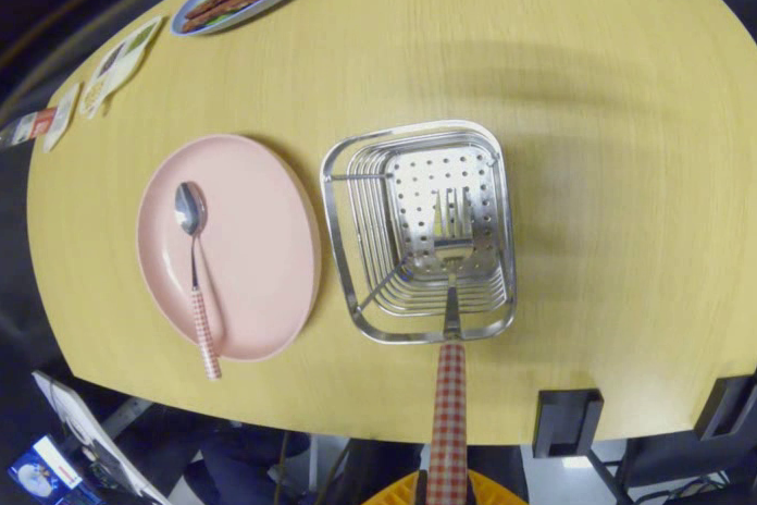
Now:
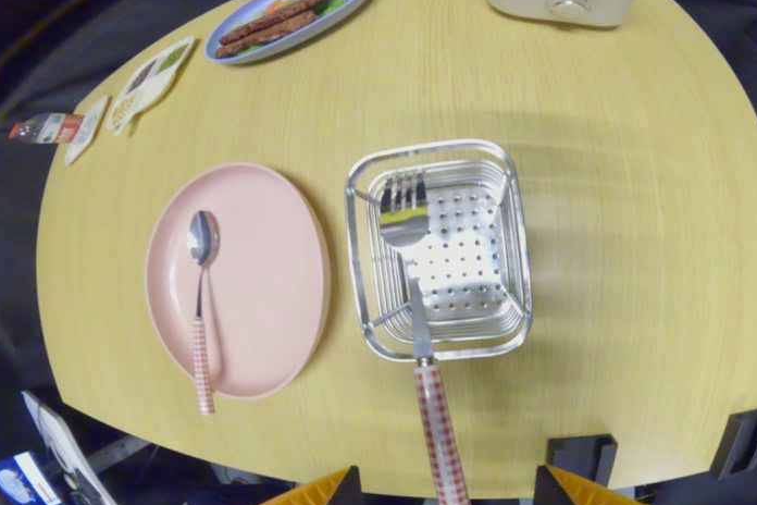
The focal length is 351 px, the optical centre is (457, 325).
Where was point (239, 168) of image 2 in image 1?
[218, 139]
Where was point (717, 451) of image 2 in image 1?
[701, 412]
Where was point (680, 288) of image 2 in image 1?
[677, 253]
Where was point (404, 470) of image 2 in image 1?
[405, 418]
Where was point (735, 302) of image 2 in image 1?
[733, 270]
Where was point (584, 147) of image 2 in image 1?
[585, 103]
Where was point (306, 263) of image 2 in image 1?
[295, 228]
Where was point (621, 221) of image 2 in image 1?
[620, 182]
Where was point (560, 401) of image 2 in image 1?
[551, 355]
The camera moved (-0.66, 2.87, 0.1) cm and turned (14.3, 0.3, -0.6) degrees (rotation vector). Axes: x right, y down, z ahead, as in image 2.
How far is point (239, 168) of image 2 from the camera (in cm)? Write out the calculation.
Same point in image 1: (218, 139)
Lens distortion: too large to triangulate
Depth by eye ≈ 20.5 cm
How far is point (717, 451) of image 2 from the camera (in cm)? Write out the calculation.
Same point in image 1: (701, 412)
Lens distortion: too large to triangulate
Depth by eye ≈ 25.1 cm
